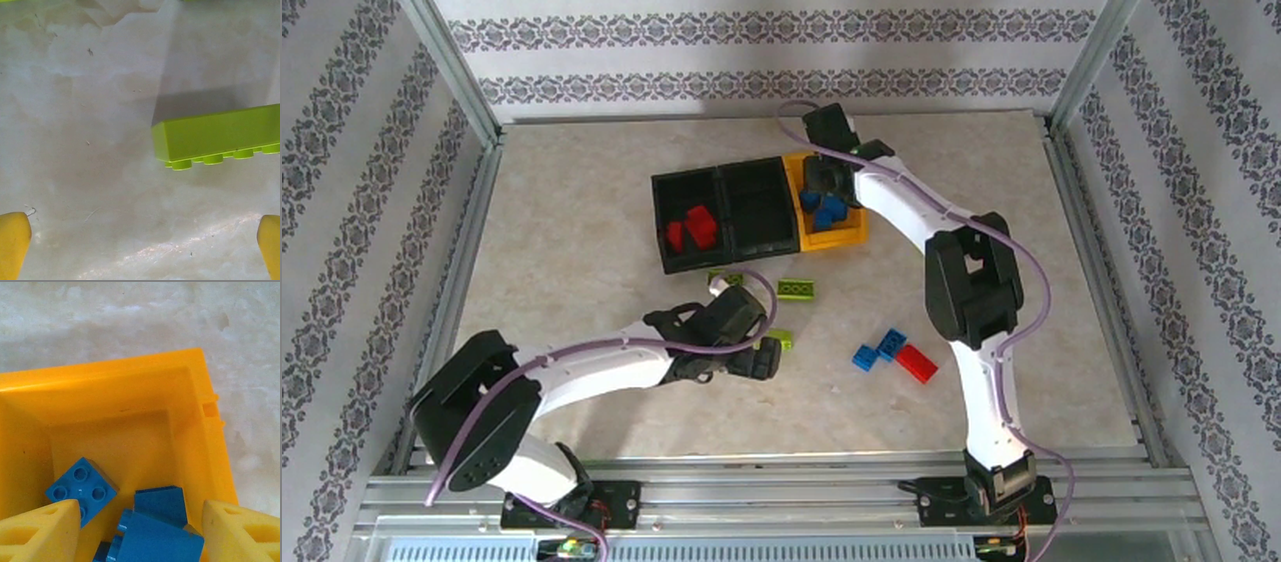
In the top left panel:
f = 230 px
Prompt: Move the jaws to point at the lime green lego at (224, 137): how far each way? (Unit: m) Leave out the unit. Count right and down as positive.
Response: 0.037, -0.028

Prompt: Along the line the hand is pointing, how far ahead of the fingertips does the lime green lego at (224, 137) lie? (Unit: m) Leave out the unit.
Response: 0.026

